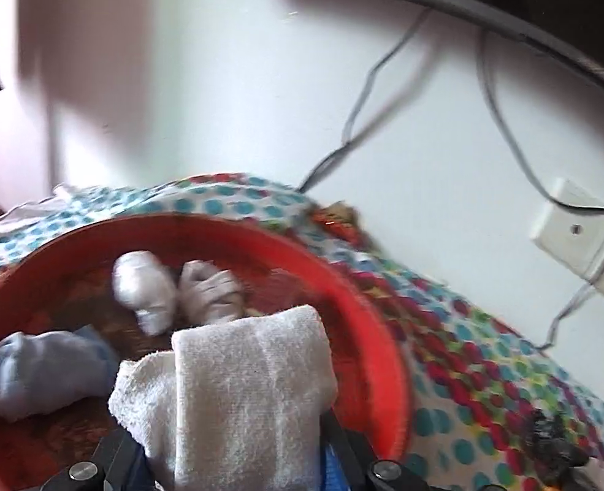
If I'm looking through this camera, how far away is the white folded sock @ (248, 408)? Roughly is fine. Spell it out. -> Eighty-six millimetres
Measure the point at (206, 355) to the white folded sock @ (248, 408), straight line. Roughly is fine. Spell it out. -> Seventeen millimetres
ok so the point at (435, 408) and the point at (235, 149), which one is further away from the camera in this shot -> The point at (235, 149)
